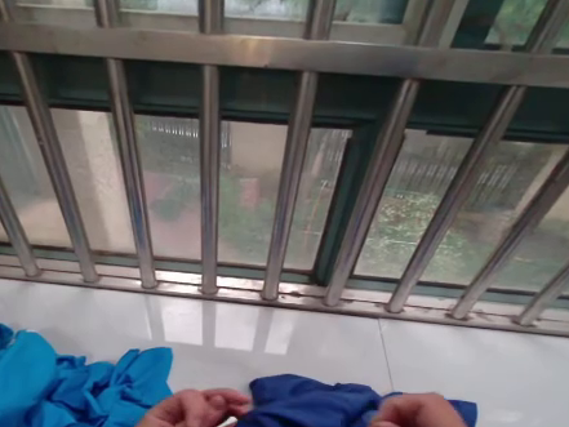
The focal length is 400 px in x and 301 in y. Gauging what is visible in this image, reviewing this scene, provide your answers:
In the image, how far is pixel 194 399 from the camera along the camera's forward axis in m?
0.302

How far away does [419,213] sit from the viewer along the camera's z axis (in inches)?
198.94

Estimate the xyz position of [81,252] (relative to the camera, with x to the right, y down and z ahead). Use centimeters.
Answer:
(-31.7, 7.8, 59.8)

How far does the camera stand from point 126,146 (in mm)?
506

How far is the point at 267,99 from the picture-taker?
525mm

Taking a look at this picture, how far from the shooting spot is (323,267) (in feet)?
2.242

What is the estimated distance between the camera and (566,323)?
25.26 inches

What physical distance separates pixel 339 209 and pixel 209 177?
0.209 m

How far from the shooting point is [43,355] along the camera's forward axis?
15.18 inches

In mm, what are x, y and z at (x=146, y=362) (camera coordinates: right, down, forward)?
(-175, 244, 451)

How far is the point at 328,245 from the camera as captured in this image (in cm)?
66.4

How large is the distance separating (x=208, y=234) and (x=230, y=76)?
24.4 cm

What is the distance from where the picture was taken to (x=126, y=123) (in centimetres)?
49.5

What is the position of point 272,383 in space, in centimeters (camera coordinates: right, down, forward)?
(-1.3, 26.6, 43.3)
